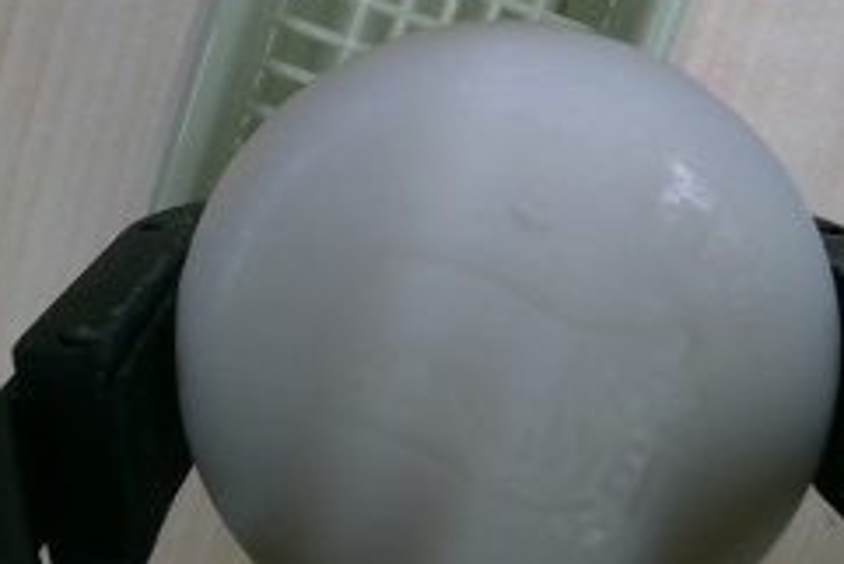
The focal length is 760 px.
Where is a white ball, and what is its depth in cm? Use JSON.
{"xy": [509, 303], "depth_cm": 6.5}
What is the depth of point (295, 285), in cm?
6.8
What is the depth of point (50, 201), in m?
0.185
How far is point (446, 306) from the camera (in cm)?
6.6
